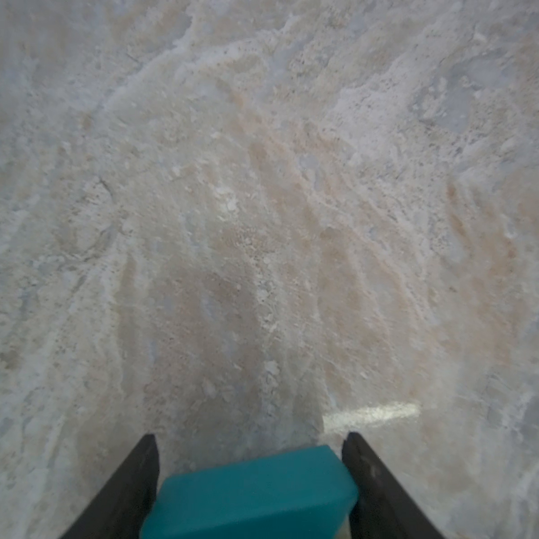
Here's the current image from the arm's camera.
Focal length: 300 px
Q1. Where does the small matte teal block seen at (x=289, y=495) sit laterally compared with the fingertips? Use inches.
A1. My estimate is 0.4 in right.

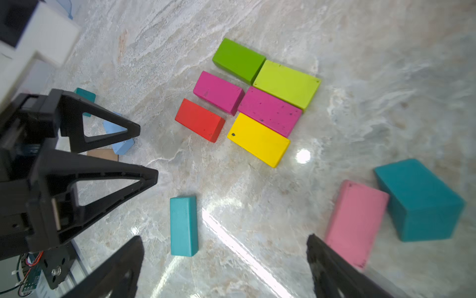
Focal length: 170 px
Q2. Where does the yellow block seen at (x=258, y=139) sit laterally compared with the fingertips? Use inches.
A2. My estimate is 1.2 in right.

